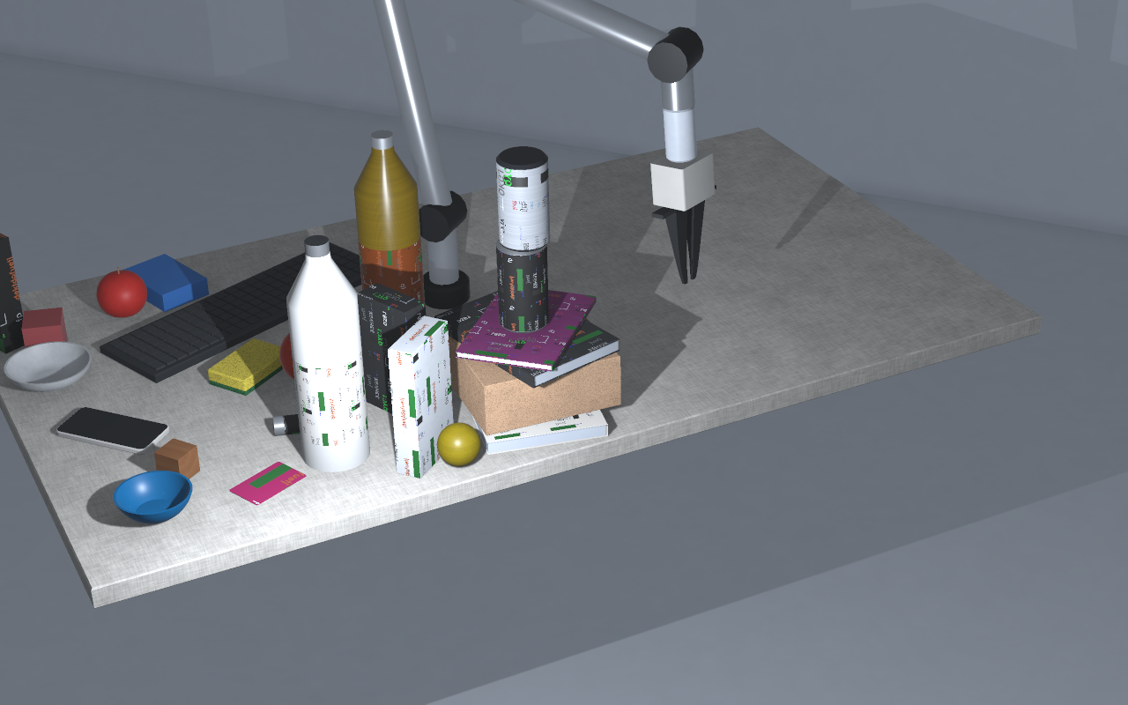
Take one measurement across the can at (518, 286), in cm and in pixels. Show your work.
Actual size: about 6.4 cm
Opposite edges: (498, 287), (547, 285)
Apparent size = sqrt((547 - 498)^2 + (287 - 285)^2) = 49 px
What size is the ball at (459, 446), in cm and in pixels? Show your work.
Actual size: about 5.6 cm
Opposite edges: (459, 422), (459, 466)
Apparent size = 466 - 422 = 44 px
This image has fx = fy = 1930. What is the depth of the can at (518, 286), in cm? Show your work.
Distance from the camera = focal length * actual size / apparent size = 1930 * 6.4 / 49 = 252.1 cm
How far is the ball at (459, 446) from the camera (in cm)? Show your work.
Distance from the camera = focal length * actual size / apparent size = 1930 * 5.6 / 44 = 245.6 cm
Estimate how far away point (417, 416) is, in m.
2.424
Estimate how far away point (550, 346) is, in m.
2.514
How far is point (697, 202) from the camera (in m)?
2.622
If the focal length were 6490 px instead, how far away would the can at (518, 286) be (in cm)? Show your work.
Distance from the camera = focal length * actual size / apparent size = 6490 * 6.4 / 49 = 847.7 cm
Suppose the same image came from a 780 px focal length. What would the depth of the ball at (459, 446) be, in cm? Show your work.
Distance from the camera = focal length * actual size / apparent size = 780 * 5.6 / 44 = 99.3 cm
